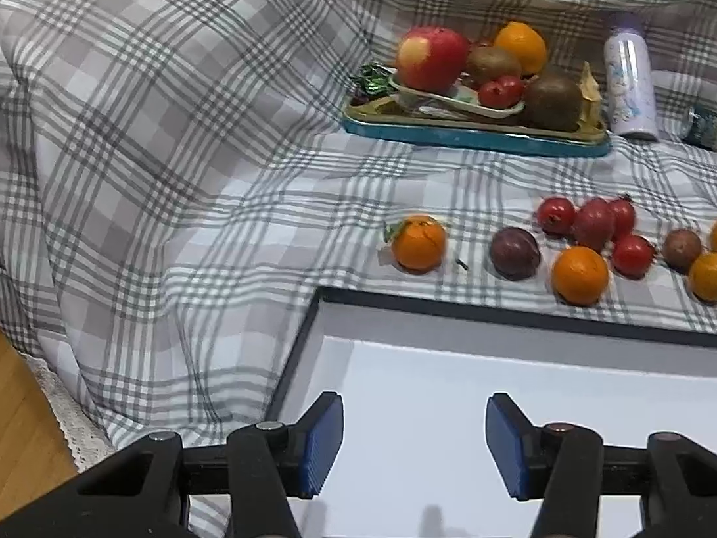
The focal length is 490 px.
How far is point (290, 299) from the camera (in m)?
0.336
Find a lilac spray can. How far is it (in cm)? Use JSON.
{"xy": [631, 75], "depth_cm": 55.8}
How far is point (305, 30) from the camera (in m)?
0.544
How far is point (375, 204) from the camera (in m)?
0.430
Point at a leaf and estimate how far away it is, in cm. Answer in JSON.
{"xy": [393, 232], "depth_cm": 36.1}
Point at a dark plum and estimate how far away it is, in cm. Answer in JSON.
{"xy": [516, 252], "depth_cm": 35.8}
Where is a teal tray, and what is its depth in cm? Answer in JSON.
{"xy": [480, 137], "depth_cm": 51.2}
